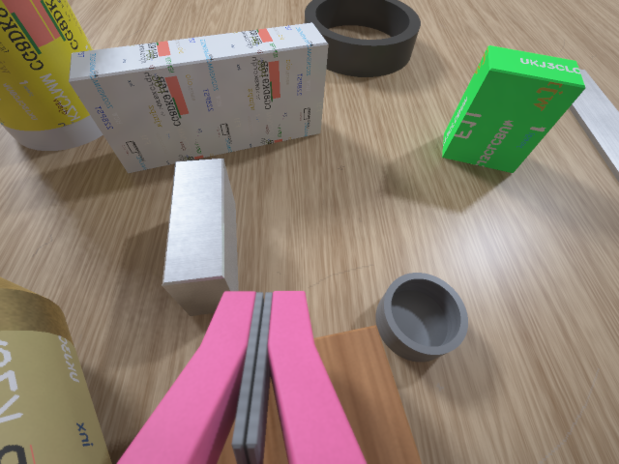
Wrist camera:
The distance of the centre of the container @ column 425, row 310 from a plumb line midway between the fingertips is 0.063 m.
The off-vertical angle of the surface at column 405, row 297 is 90°.
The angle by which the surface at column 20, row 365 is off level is 66°.
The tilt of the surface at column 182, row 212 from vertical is 90°.
